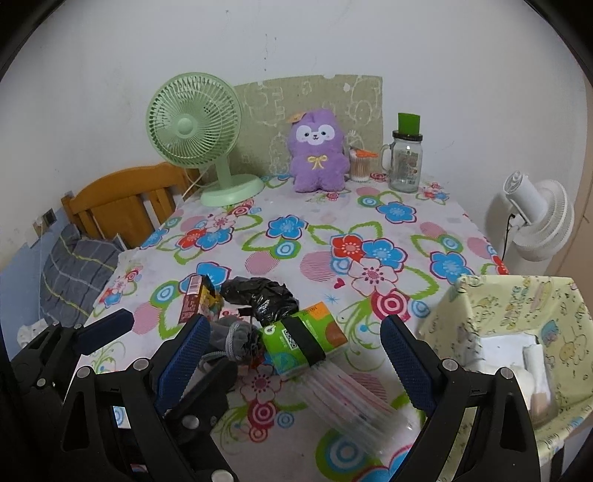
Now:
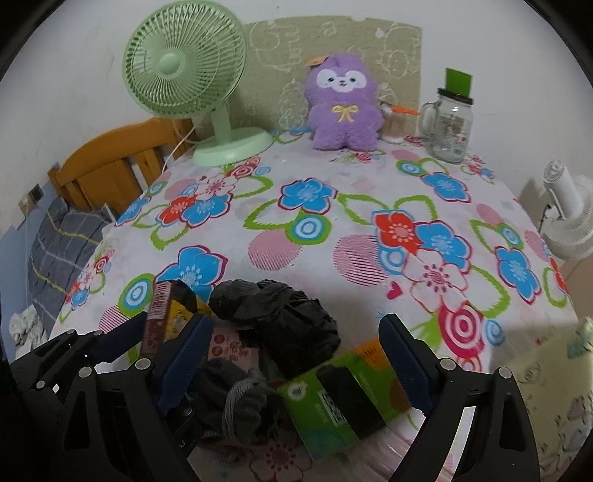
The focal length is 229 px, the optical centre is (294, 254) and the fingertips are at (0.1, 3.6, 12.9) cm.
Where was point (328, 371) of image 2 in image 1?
[288, 319]
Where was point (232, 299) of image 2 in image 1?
[235, 286]
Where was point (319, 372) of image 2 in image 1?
[283, 320]
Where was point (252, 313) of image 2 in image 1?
[246, 290]
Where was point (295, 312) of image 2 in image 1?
[270, 290]
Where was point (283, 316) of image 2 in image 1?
[264, 291]
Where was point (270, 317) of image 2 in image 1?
[256, 290]
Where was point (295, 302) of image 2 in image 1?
[271, 285]
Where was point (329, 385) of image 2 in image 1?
[288, 327]
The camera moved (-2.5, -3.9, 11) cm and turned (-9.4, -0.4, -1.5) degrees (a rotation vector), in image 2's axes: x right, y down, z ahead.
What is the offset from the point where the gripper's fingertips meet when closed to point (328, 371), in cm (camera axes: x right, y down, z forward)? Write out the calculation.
In image 1: (288, 319)
Lens distortion: too large to triangulate
Depth: about 11.7 cm
Right of the camera: about 1.9 cm
Down from the camera: about 6.6 cm
From the fingertips = (right, down, depth) - fingertips = (1.9, 6.6, 11.7) - (0.1, 3.6, 12.9) = (1.8, 3.0, -1.2) cm
Between the fingers? no
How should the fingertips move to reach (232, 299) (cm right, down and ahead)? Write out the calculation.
In image 1: (235, 286)
Lens distortion: small
Without the rotation = (235, 286) rotated by (9.4, 0.4, 1.5) degrees = (237, 247)
Parallax in y = 247 - 299 = -52 px
Pixels from centre = 247 - 254 = -7 px
Depth = (focal length * move down - pixels from centre * move ahead) / parallax = (229 * (-3.9) - (-7) * 11) / (-52) = (-893.1 - (-77)) / (-52) = -816.1 / (-52) = 15.7 cm
Right of the camera: about -4.4 cm
Down from the camera: about 3.2 cm
From the fingertips = (right, down, depth) - fingertips = (-4.4, 3.2, 15.7) - (0.1, 3.6, 12.9) = (-4.5, -0.4, 2.8) cm
Between the fingers? no
